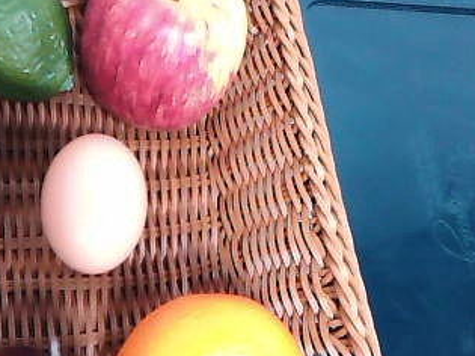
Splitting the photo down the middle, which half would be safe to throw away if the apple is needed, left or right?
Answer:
Right.
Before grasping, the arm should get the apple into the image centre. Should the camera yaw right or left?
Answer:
Left.
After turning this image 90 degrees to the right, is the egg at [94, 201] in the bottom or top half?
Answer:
Top.
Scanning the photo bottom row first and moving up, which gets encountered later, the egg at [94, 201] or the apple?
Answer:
The apple.
